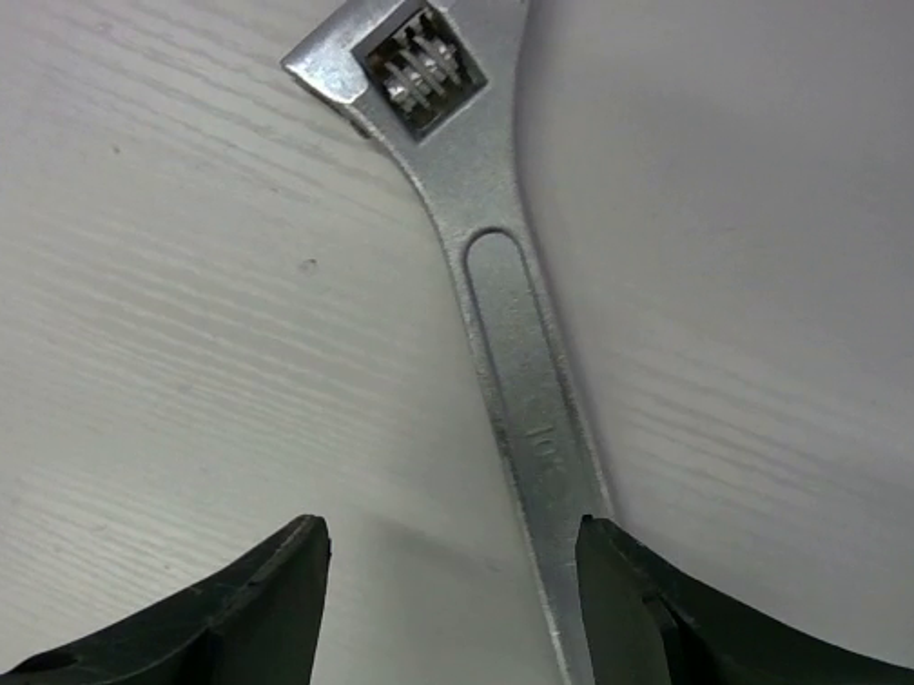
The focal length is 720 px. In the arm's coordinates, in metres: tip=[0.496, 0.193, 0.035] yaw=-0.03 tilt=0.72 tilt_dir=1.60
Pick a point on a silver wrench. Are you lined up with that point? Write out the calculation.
Silver wrench: pixel (421, 73)
Spot straight below the gripper: (456, 502)
Gap right in the image ≈ -0.008 m
Gap up in the image ≈ 0.099 m
Image right, in the arm's axes = (cos(yaw), sin(yaw)) = (cos(-0.03), sin(-0.03)) = (1.000, -0.030)
Image up, in the arm's axes = (-sin(yaw), cos(yaw)) = (0.030, 1.000)
Move = gap right × image right + gap up × image up = -0.008 × (1.000, -0.030) + 0.099 × (0.030, 1.000) = (-0.005, 0.099) m
Target = tip + move = (0.496, 0.193) + (-0.005, 0.099) = (0.491, 0.292) m
Distance to move = √((-0.005)² + 0.099²) = 0.099 m
Lined up (within 0.02 m)? 0.099 ≥ 0.02, so no
